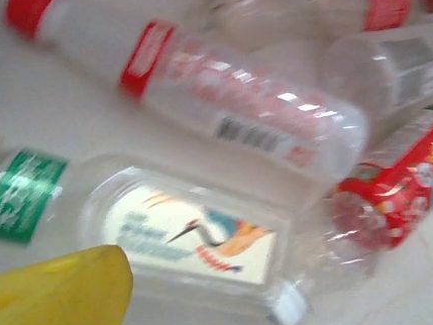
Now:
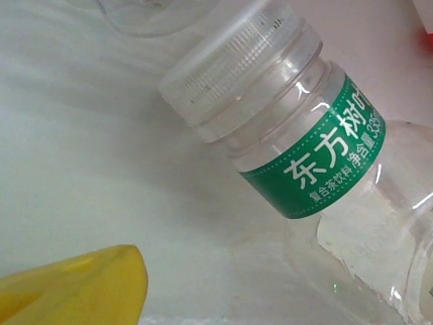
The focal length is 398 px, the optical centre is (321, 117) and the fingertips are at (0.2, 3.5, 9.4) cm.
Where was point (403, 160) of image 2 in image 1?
[76, 183]
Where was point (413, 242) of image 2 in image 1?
[85, 225]
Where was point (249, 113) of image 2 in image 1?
out of view
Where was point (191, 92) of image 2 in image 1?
out of view
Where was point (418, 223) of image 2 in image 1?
[86, 214]
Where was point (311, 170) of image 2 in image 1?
[5, 218]
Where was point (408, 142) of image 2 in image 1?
[81, 170]
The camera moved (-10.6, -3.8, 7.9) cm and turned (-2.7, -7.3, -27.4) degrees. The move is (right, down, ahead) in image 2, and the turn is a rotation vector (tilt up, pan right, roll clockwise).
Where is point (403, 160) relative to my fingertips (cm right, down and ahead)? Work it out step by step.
In image 1: (76, 183)
Lens distortion: small
Without the rotation = (76, 183) rotated by (2.7, 7.3, 27.4) degrees = (141, 60)
Parallax in x = 141 - 403 = -262 px
Pixels from centre = 141 - 321 = -180 px
Depth = (focal length * move right - pixels from centre * move ahead) / parallax = (398 * (-10.6) - (-180) * 7.9) / (-262) = (-4218.8 - (-1422)) / (-262) = -2796.8 / (-262) = 10.7 cm
Right of the camera = (x - centre x) * depth / focal length = (403 - 321) * 10.7 / 398 = 2.2 cm
Down from the camera = (y - centre y) * depth / focal length = (160 - 117) * 10.7 / 398 = 1.2 cm
Offset = (right, down, depth) - fingertips = (2.2, 1.2, 10.7) - (0.2, 3.5, 9.4) = (2.0, -2.3, 1.3) cm
Between the fingers? no
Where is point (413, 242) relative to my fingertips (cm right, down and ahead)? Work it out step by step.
In image 1: (85, 225)
Lens distortion: small
Without the rotation = (85, 225) rotated by (2.7, 7.3, 27.4) degrees = (132, 99)
Parallax in x = 132 - 413 = -281 px
Pixels from centre = 132 - 321 = -189 px
Depth = (focal length * move right - pixels from centre * move ahead) / parallax = (398 * (-10.6) - (-189) * 7.9) / (-281) = (-4218.8 - (-1493.1)) / (-281) = -2725.7 / (-281) = 9.7 cm
Right of the camera = (x - centre x) * depth / focal length = (413 - 321) * 9.7 / 398 = 2.2 cm
Down from the camera = (y - centre y) * depth / focal length = (242 - 117) * 9.7 / 398 = 3.0 cm
Offset = (right, down, depth) - fingertips = (2.2, 3.0, 9.7) - (0.2, 3.5, 9.4) = (2.0, -0.5, 0.3) cm
Between the fingers? maybe
